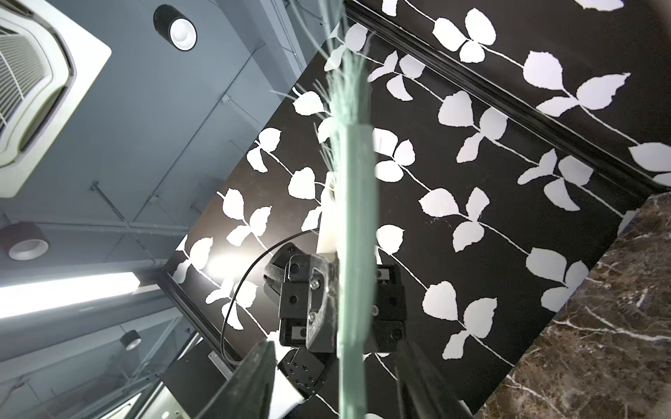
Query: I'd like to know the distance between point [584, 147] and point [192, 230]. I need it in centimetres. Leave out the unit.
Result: 112.1
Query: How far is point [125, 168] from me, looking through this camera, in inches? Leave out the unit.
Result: 72.5
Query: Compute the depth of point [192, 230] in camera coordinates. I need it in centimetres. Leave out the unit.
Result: 77.8
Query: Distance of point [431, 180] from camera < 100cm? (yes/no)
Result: Yes.
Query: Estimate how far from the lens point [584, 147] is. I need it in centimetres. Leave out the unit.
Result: 57.8
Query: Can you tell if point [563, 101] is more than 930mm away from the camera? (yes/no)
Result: No.
